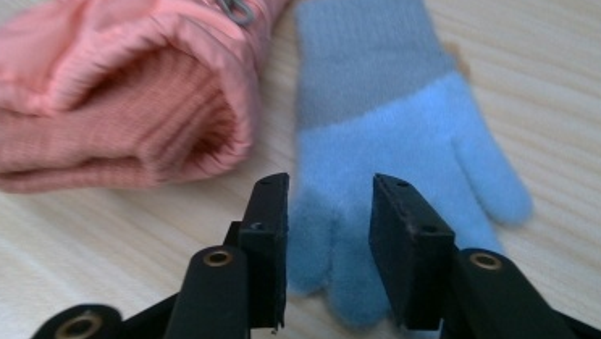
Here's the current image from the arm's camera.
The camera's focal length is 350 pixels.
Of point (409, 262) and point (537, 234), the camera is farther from point (537, 234).
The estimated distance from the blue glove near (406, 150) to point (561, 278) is 6 cm.
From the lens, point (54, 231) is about 12 cm away.
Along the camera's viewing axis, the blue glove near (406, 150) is 13 cm out.
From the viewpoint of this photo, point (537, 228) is 12 cm away.
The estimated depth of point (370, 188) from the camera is 13 cm.
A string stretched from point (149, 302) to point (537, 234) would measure 13 cm.
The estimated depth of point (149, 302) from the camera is 11 cm.
